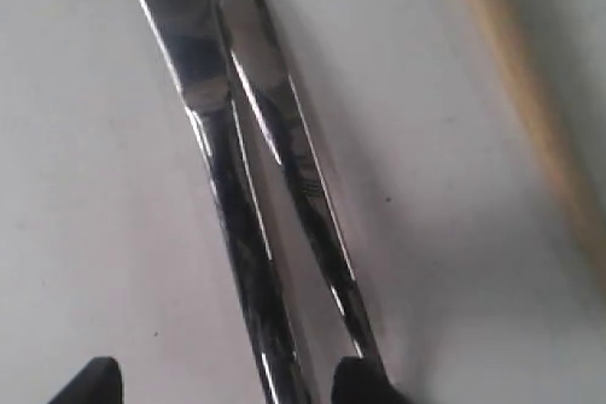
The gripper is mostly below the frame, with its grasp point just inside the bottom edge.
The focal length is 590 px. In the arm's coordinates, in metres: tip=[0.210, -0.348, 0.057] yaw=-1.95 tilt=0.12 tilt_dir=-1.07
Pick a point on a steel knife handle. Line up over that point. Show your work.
Steel knife handle: pixel (242, 245)
Going straight down, the gripper lands at: (220, 348)
Error right in the image ≈ 0.005 m
Error up in the image ≈ 0.026 m
Image right, in the arm's axes = (cos(yaw), sin(yaw)) = (cos(-1.95), sin(-1.95)) = (-0.370, -0.929)
Image up, in the arm's axes = (-sin(yaw), cos(yaw)) = (0.929, -0.370)
Move = error right × image right + error up × image up = 0.005 × (-0.370, -0.929) + 0.026 × (0.929, -0.370) = (0.022, -0.014) m
Target = tip + move = (0.210, -0.348) + (0.022, -0.014) = (0.232, -0.362) m
Length of the move = √(0.022² + (-0.014)²) = 0.026 m
Lined up before moving (within 0.02 m)? 0.026 ≥ 0.02, so no
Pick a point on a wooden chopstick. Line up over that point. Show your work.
Wooden chopstick: pixel (548, 136)
Going straight down, the gripper lands at: (220, 348)
Error right in the image ≈ 0.072 m
Error up in the image ≈ 0.050 m
Image right, in the arm's axes = (cos(yaw), sin(yaw)) = (cos(-1.95), sin(-1.95)) = (-0.370, -0.929)
Image up, in the arm's axes = (-sin(yaw), cos(yaw)) = (0.929, -0.370)
Move = error right × image right + error up × image up = 0.072 × (-0.370, -0.929) + 0.050 × (0.929, -0.370) = (0.020, -0.085) m
Target = tip + move = (0.210, -0.348) + (0.020, -0.085) = (0.230, -0.433) m
Length of the move = √(0.020² + (-0.085)²) = 0.087 m
Lined up before moving (within 0.02 m)? 0.087 ≥ 0.02, so no
